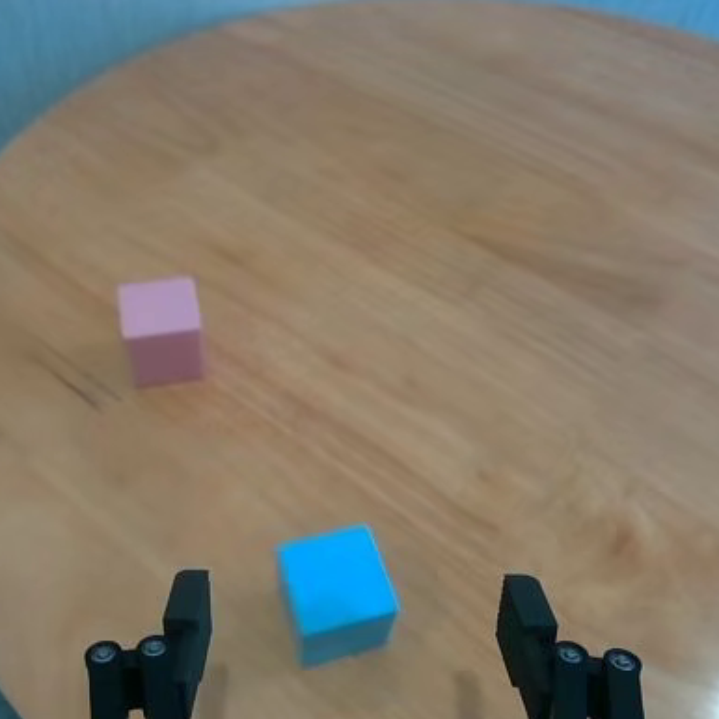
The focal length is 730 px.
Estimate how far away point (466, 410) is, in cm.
30.2
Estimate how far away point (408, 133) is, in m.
0.427
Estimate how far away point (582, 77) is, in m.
0.474
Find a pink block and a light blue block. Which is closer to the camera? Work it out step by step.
Pink block: at (162, 328), depth ≈ 28.1 cm
Light blue block: at (338, 589), depth ≈ 21.7 cm
Comparison: 21.7 < 28.1
Closer: light blue block
